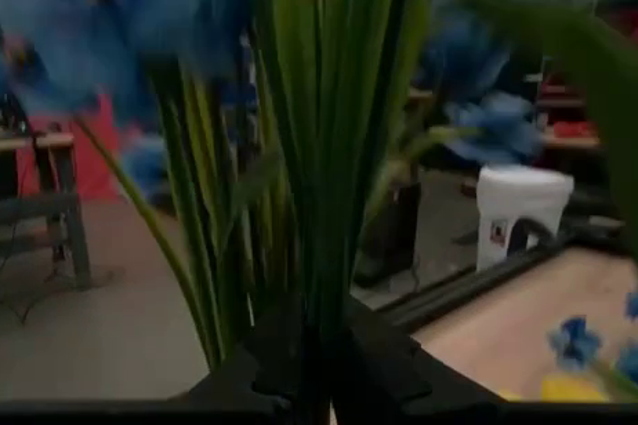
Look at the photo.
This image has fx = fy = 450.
How far should the jaws open to grab the blue blossom near [576, 342]? Report lengths in centimetres.
Answer: 3.0 cm
